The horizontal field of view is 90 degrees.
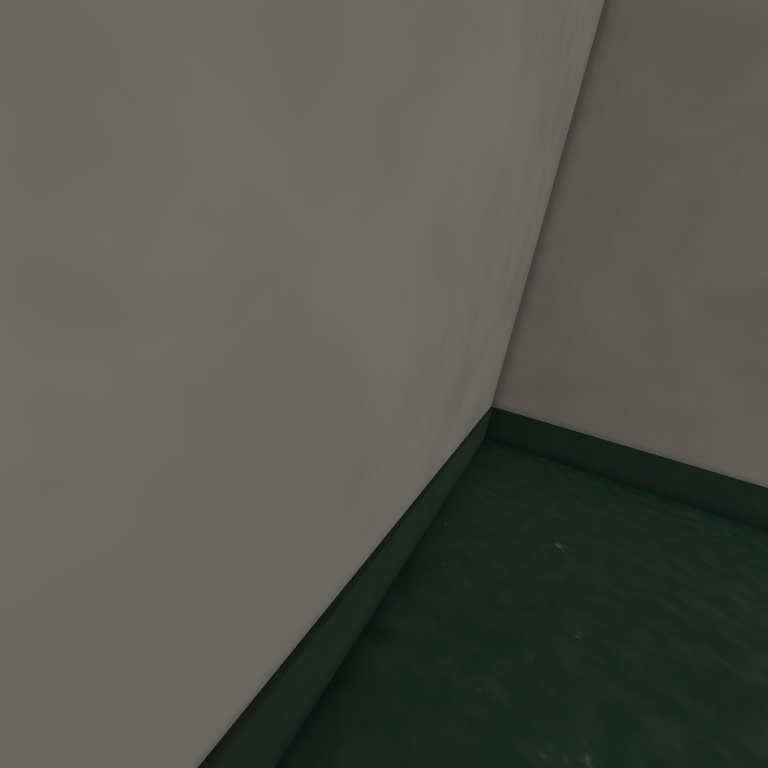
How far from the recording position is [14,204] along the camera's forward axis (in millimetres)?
92

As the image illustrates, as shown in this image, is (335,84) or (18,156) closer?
(18,156)

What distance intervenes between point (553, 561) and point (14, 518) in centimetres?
81.4

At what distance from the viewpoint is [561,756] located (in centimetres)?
39.9

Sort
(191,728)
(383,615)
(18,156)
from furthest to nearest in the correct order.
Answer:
(383,615) → (191,728) → (18,156)

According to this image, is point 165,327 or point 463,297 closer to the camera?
point 165,327

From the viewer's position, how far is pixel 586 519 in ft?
3.03

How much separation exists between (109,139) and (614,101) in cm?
143.6

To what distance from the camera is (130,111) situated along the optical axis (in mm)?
108

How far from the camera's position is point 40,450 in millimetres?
112

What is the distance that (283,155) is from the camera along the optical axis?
0.16m

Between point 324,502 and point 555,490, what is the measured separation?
0.94 metres

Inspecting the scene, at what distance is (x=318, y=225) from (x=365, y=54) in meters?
0.09

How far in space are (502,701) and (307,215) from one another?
55.1 centimetres

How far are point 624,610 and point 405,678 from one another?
42.4 centimetres

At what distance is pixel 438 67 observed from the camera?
0.892ft

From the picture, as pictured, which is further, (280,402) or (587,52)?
(587,52)

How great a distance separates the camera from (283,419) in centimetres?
21.9

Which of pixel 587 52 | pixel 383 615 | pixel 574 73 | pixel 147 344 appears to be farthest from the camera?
pixel 587 52

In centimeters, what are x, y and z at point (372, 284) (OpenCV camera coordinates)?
(-0.8, -7.1, 27.2)

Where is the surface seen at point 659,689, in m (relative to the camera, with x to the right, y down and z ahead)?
(0.365, 0.404, 0.502)

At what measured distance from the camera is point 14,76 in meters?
0.09

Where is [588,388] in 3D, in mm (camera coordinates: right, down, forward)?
(654, 14, 1213)
